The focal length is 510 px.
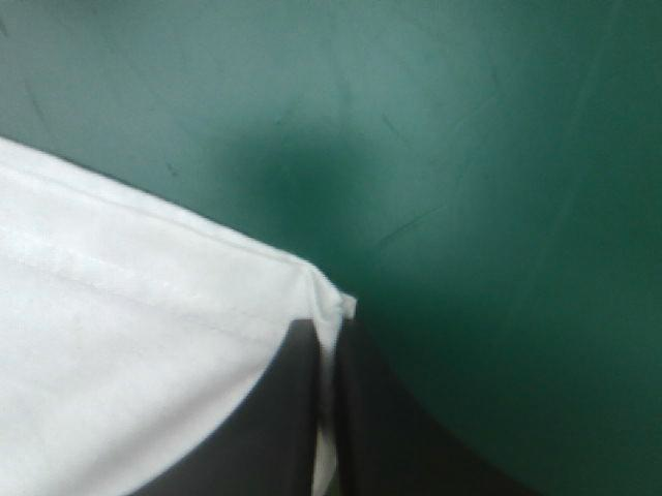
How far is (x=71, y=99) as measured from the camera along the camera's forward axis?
10.8 cm

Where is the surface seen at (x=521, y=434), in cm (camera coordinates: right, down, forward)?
(4.7, 5.2, 12.6)

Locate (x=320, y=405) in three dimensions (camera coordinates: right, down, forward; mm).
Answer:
(-1, 38, 106)

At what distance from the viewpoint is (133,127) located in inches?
4.33

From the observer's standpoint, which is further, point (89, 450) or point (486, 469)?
point (89, 450)

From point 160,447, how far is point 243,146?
75 mm

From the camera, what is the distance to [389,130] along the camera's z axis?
11.3 centimetres

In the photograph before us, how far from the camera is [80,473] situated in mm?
123

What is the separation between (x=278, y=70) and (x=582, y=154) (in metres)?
0.07

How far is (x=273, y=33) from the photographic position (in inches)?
4.28

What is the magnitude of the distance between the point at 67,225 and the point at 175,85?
1.58 inches

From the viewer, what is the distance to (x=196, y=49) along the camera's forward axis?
0.356 ft

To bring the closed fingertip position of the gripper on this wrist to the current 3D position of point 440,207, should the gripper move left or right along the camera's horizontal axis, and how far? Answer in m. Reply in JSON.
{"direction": "right", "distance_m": 0.024}

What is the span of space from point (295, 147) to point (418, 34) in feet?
0.12

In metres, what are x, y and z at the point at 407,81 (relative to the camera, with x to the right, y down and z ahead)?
(0.017, -0.031, 0.112)

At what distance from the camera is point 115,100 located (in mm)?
109

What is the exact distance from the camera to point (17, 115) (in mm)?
106

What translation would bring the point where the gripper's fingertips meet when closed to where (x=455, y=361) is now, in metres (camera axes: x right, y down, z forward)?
(0.029, 0.001, 0.002)

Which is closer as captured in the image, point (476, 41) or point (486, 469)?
point (486, 469)

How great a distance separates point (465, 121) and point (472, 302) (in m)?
0.04

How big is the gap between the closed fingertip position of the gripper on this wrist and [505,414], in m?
0.04

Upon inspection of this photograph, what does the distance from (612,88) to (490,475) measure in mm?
91

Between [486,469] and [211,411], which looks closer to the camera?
[486,469]

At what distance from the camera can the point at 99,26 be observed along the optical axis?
0.348 feet

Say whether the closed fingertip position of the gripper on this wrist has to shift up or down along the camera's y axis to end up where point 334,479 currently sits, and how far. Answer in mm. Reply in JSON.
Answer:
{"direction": "down", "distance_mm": 28}
